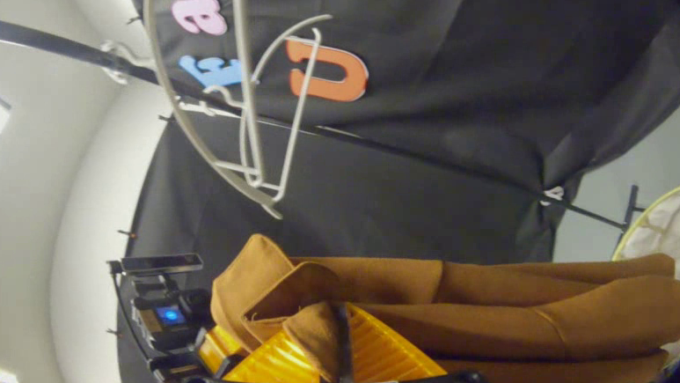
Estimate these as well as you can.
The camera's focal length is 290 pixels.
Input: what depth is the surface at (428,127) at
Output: The surface at (428,127) sits about 853 millimeters away.
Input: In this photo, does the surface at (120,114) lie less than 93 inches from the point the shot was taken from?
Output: Yes.
